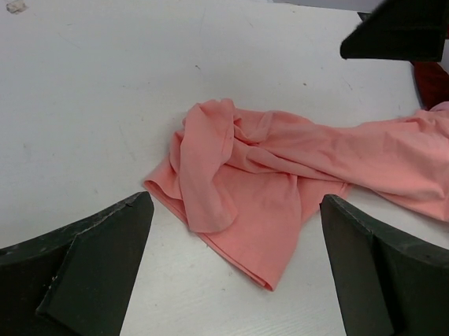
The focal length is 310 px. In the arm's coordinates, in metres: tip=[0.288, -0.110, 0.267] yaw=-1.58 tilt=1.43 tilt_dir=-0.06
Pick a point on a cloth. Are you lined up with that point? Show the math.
Cloth: at (244, 175)
Going straight down, the gripper lands at: (162, 283)
Gap right in the picture ~ 0.091 m
Gap up in the picture ~ 0.151 m
Picture right, in the arm's axes = (cos(yaw), sin(yaw)) = (cos(-1.58), sin(-1.58)) = (-0.009, -1.000)
Picture up, in the arm's axes = (-sin(yaw), cos(yaw)) = (1.000, -0.009)
Move = gap right * picture right + gap up * picture up = 0.091 * (-0.009, -1.000) + 0.151 * (1.000, -0.009) = (0.150, -0.092) m
Target = tip + move = (0.288, -0.110) + (0.150, -0.092) = (0.438, -0.202) m
Distance to move = sqrt(0.150**2 + (-0.092)**2) = 0.176 m
Lined up (within 0.02 m)? 0.176 >= 0.02, so no
